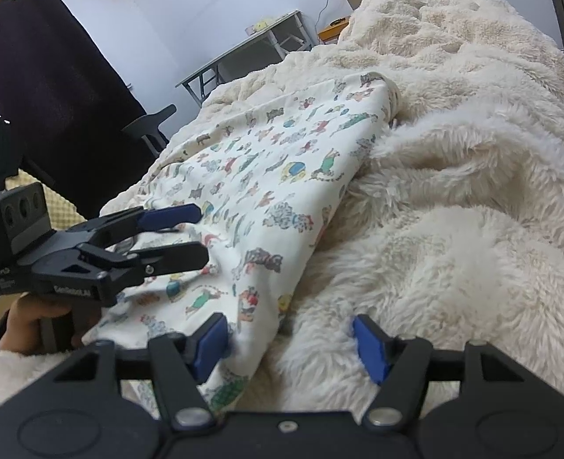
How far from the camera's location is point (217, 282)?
0.698 feet

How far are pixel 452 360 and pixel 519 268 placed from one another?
0.314ft

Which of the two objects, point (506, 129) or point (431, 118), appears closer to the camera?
point (506, 129)

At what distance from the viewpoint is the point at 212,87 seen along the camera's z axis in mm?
2631

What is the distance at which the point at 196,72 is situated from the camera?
2.23 metres

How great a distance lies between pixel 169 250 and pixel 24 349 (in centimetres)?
18.4

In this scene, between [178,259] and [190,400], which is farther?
[178,259]

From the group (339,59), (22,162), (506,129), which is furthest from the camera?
(22,162)

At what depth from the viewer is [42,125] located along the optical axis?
71.52 inches

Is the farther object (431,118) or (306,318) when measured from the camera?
(431,118)

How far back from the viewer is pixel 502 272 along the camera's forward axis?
0.451ft

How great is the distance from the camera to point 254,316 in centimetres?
15.2

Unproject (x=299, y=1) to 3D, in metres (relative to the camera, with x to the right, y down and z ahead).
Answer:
(0.109, -1.620, 1.917)

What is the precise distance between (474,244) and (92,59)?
296.6cm

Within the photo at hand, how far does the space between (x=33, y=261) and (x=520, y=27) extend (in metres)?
0.72

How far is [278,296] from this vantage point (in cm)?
16.3

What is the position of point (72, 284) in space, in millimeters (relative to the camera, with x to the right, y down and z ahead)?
(-132, 32, 173)

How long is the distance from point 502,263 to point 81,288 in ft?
0.79

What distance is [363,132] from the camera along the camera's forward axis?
0.735ft

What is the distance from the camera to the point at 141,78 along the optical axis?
2584mm

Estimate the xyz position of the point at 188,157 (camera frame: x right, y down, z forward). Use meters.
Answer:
(-0.118, -0.092, 0.395)

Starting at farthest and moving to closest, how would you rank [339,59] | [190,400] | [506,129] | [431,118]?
[339,59] → [431,118] → [506,129] → [190,400]
